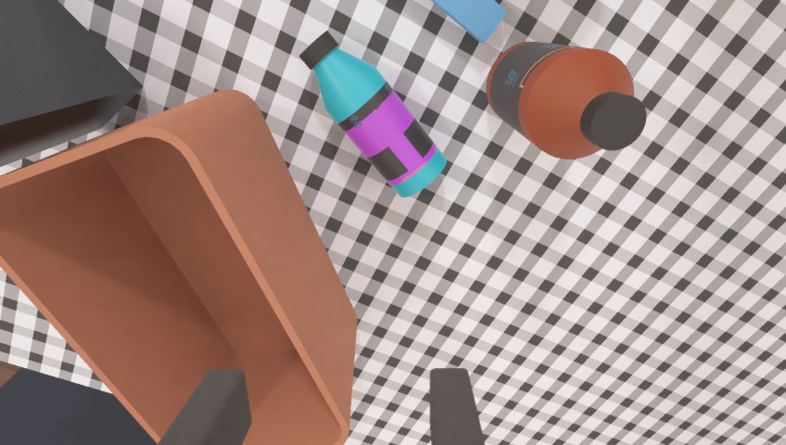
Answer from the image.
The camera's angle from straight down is 26 degrees.
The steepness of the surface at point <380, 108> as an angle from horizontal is 27 degrees.
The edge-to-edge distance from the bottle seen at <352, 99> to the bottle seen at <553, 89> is 2.3 inches.
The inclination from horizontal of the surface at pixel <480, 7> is 0 degrees.
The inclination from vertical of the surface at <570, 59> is 34 degrees.
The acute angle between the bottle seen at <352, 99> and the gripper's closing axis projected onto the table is 53 degrees.
